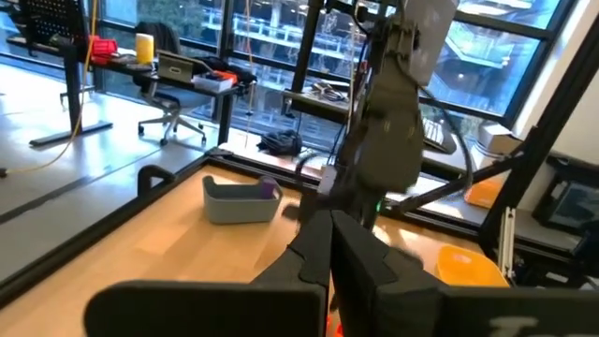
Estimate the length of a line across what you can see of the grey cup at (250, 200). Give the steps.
Real size ≈ 14.4 cm
Endpoints: (204, 200), (280, 200)
Size in pixels = 280 − 204 = 76 px
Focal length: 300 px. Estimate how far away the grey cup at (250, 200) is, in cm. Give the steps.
Distance = focal length × real size / size in pixels = 300 × 14.4 / 76 = 56.8 cm
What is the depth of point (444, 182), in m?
1.11
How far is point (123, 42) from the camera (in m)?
3.56
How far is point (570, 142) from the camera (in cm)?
275.5
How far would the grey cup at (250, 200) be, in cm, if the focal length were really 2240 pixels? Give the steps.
Distance = focal length × real size / size in pixels = 2240 × 14.4 / 76 = 424.4 cm
